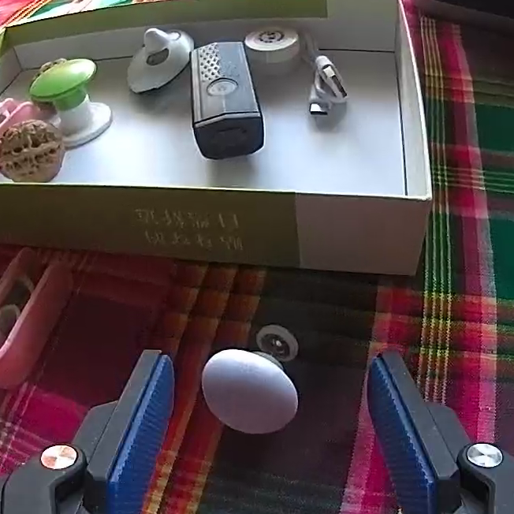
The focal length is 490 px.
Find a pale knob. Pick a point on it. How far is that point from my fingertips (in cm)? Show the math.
Where the fingertips would meet: pixel (270, 374), depth ~ 12.9 cm
Pale knob: pixel (251, 392), depth ~ 11.3 cm
Forward = object depth - fingertip depth = 11.3 - 12.9 = -1.6 cm
Right of the fingertips ~ -0.5 cm
Down from the fingertips ~ 0.0 cm
Distance = sqrt(forward**2 + right**2 + down**2) = sqrt((-1.6)**2 + (-0.5)**2 + 0.0**2) = 1.7 cm
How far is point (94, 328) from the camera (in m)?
0.153
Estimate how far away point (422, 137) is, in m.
0.144
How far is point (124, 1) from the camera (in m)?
0.337
